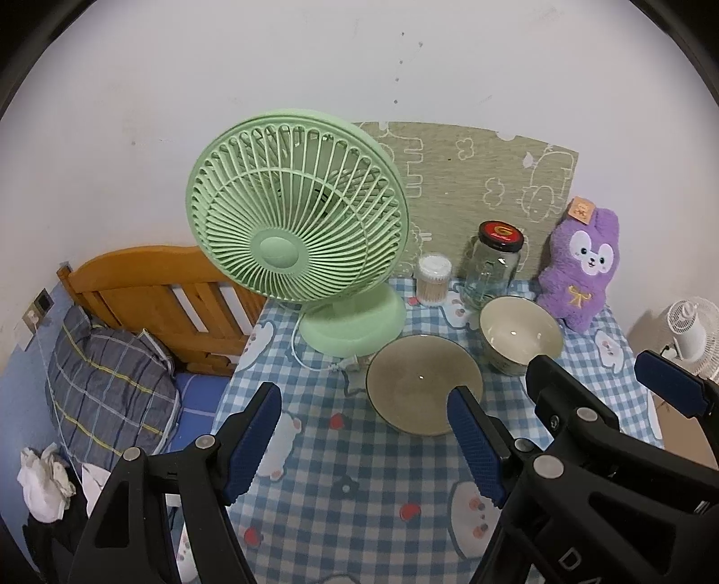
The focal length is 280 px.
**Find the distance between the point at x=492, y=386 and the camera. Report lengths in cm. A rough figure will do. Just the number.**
34

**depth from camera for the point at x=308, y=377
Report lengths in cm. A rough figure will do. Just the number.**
38

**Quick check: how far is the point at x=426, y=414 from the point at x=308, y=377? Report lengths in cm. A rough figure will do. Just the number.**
17

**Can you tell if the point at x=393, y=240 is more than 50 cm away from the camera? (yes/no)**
no

